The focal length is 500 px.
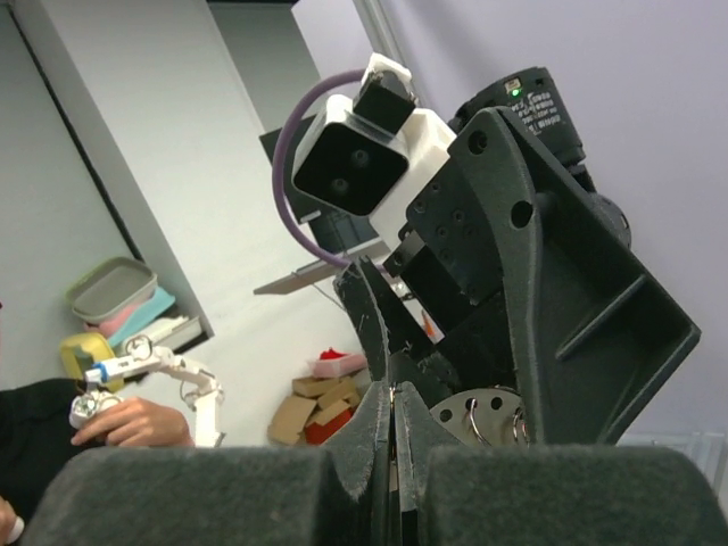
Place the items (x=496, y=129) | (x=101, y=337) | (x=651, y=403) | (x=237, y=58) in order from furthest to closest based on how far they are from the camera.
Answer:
1. (x=237, y=58)
2. (x=101, y=337)
3. (x=651, y=403)
4. (x=496, y=129)

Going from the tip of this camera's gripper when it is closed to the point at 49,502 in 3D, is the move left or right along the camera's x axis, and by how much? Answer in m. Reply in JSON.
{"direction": "left", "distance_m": 0.030}

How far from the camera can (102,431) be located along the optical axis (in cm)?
87.4

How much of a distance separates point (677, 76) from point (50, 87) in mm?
2895

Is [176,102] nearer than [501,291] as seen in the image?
No

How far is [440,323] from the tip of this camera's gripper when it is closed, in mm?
73

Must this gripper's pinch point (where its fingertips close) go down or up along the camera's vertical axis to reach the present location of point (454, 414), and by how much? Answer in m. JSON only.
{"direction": "down", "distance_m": 0.027}

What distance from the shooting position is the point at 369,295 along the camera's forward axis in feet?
0.68

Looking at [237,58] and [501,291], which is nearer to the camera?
[501,291]

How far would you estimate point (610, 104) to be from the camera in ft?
1.79

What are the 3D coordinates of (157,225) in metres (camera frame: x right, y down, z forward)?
(-1.000, -0.229, 2.486)

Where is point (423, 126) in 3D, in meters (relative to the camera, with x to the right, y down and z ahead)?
(0.027, -0.065, 0.219)

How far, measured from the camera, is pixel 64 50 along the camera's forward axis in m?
2.36

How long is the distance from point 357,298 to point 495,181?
0.274 feet

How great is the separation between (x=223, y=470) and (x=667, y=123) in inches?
24.19

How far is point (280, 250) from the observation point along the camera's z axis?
289.5cm

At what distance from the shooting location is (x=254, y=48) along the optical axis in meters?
3.02

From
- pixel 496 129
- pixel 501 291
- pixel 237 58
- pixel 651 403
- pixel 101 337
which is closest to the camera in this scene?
pixel 496 129

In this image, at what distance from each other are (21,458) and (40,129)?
2.11m

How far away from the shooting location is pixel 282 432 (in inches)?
99.71

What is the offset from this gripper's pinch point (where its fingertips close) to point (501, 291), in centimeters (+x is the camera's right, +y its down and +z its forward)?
(4.3, -2.1, 3.8)

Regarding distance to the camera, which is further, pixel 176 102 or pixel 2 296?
pixel 176 102

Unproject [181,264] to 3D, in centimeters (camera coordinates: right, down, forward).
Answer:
(-90.3, -4.1, 253.2)

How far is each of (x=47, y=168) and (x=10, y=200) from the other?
0.22 m

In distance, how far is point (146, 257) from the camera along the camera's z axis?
105.56 inches

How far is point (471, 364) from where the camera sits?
200mm

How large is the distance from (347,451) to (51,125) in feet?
9.73
